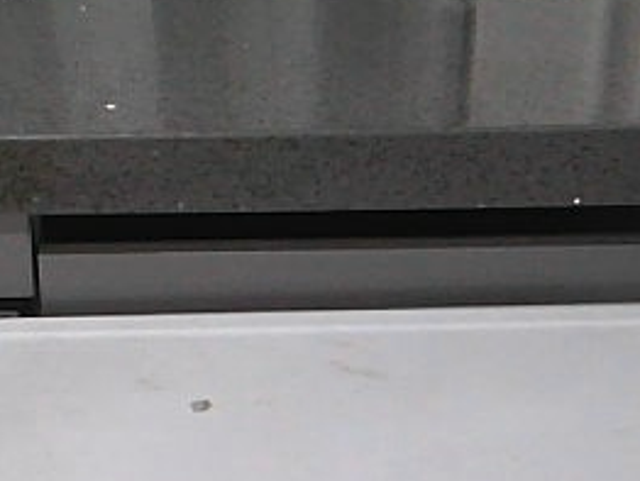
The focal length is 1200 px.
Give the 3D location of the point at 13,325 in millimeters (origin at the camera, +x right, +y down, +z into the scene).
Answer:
(-152, 42, 585)

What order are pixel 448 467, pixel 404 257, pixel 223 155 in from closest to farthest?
pixel 448 467, pixel 223 155, pixel 404 257

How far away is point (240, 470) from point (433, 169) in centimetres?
18.0

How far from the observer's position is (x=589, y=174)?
57.9cm

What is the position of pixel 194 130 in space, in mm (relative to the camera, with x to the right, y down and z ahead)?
(-60, -52, 567)

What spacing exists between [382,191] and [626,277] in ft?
0.458

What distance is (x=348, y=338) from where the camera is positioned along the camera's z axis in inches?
22.73

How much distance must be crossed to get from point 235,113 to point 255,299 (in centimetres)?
9.4

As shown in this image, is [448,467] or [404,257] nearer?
[448,467]

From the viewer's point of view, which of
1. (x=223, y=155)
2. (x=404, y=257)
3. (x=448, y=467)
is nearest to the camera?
(x=448, y=467)

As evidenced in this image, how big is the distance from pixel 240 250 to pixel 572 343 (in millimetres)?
166

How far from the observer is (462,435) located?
0.497 m

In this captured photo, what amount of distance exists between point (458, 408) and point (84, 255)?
202 mm

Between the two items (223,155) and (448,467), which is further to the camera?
(223,155)

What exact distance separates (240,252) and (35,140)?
116mm

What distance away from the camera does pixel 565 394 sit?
0.532 metres

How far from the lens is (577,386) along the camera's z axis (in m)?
0.539

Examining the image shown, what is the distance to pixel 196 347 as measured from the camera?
567mm

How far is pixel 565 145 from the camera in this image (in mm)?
573

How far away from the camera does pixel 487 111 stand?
23.55 inches

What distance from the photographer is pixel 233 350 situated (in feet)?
1.853

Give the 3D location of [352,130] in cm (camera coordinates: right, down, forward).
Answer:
(1.5, -5.2, 57.0)
